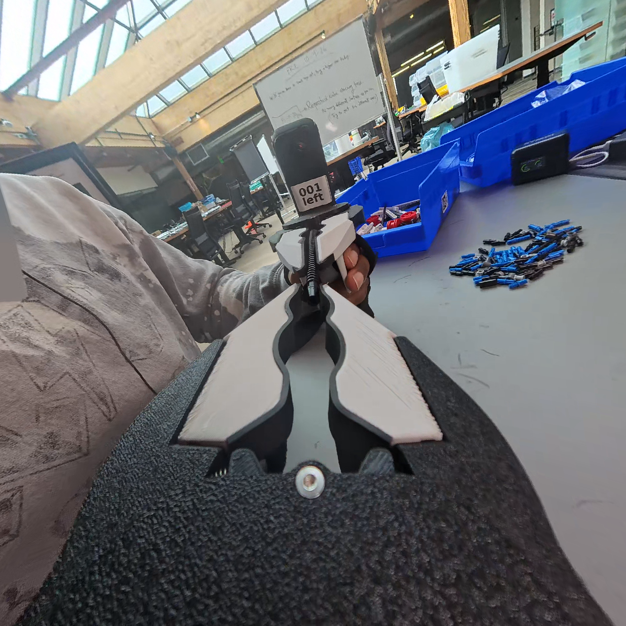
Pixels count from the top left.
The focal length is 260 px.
Which of these is closer to the viewer: the point at (453, 78) or the point at (510, 295)?
the point at (510, 295)
i need the depth for the point at (495, 336)
Give it in feet.
0.8 feet
Next: depth of the point at (361, 172) minus depth of the point at (216, 568). Give it in feet.
12.4 feet
how far away is the point at (486, 36) from the point at (453, 78)
Give it in feet.
1.5 feet
The point at (486, 36) is how far from the camera in feet?
10.3 feet
What is the depth value of the point at (236, 211) in feet?
14.5 feet
